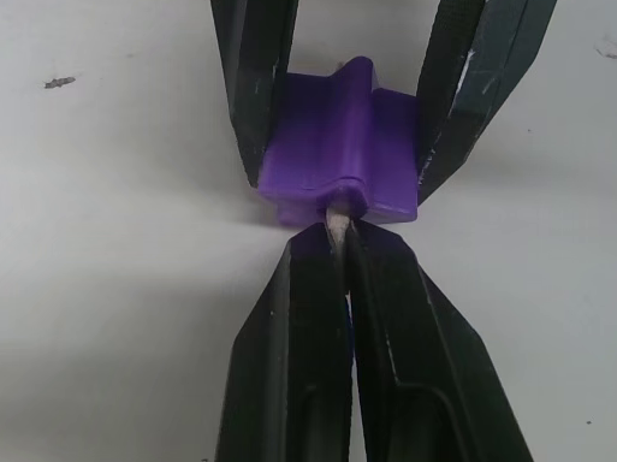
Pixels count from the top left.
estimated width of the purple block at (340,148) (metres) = 0.028
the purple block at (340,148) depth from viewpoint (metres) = 0.087
